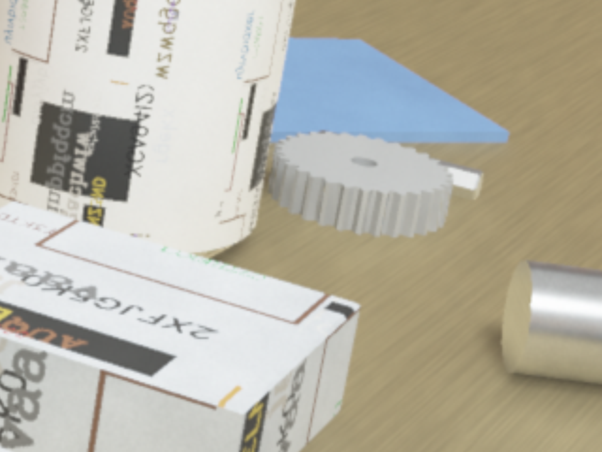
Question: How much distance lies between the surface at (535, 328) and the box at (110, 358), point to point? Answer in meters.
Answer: 0.124

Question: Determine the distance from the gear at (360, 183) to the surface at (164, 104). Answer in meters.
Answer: 0.089

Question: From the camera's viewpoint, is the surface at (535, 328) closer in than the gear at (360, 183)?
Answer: yes

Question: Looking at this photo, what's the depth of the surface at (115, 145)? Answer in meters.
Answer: 0.538

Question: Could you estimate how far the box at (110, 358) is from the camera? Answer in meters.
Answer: 0.436

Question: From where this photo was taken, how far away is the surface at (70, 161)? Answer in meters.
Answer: 0.540

